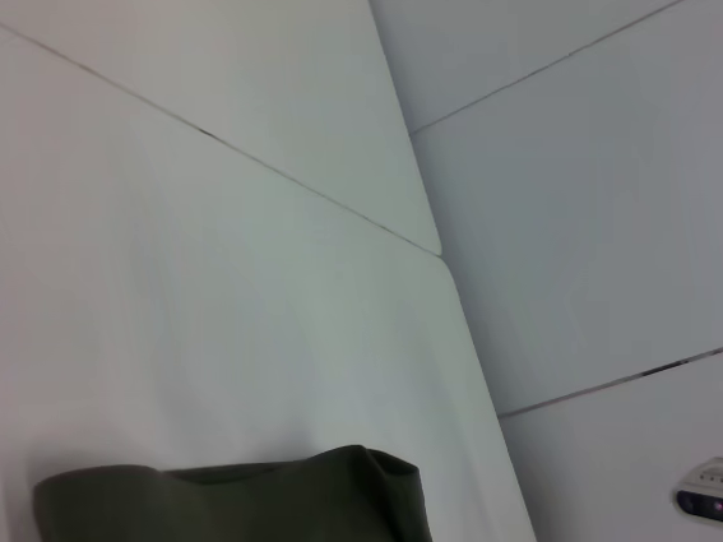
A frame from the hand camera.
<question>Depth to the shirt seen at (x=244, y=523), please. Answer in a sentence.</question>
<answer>The depth of the shirt seen at (x=244, y=523) is 39.1 centimeters.</answer>
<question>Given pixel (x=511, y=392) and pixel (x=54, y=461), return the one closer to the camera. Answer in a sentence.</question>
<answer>The nearer to the camera, of pixel (x=511, y=392) and pixel (x=54, y=461), is pixel (x=54, y=461).</answer>
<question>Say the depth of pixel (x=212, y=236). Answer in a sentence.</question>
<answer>The camera is separated from pixel (x=212, y=236) by 49.2 centimeters.</answer>
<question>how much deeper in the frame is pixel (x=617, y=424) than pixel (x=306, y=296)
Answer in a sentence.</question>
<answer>Along the depth axis, pixel (x=617, y=424) lies beyond pixel (x=306, y=296) by 28.6 centimeters.</answer>
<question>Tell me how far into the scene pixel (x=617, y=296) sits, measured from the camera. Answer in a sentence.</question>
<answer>The image puts pixel (x=617, y=296) at a depth of 87.7 centimeters.</answer>
